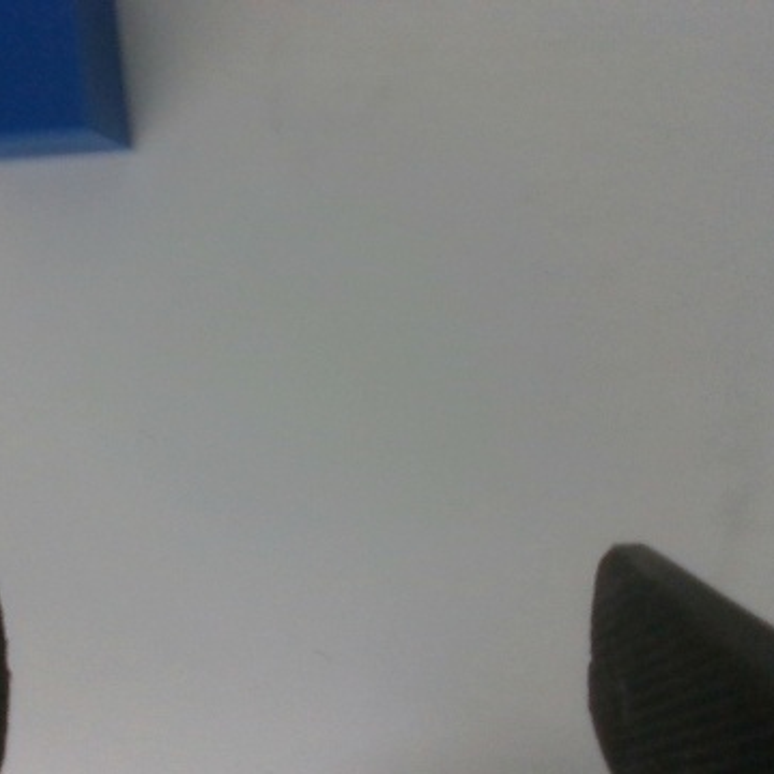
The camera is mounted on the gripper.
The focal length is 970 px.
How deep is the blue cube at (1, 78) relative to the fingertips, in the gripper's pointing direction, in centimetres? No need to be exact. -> approximately 15 centimetres
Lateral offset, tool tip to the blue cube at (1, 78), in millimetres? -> left 70 millimetres
